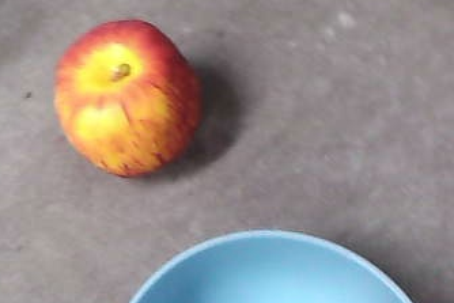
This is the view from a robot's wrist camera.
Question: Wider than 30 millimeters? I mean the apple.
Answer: Yes.

